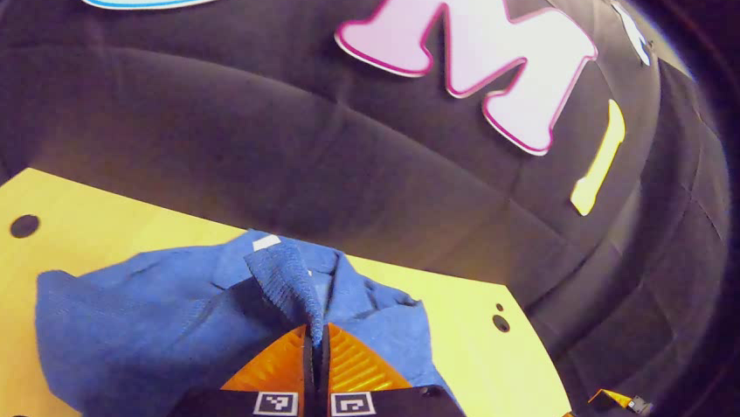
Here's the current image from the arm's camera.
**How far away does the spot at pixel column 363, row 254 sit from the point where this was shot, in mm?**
500

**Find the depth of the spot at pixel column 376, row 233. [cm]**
46.7

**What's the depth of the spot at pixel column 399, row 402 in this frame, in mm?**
63

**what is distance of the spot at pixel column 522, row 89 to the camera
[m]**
0.322

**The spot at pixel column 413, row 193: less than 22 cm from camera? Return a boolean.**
false

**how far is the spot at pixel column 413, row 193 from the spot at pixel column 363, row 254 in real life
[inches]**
6.5

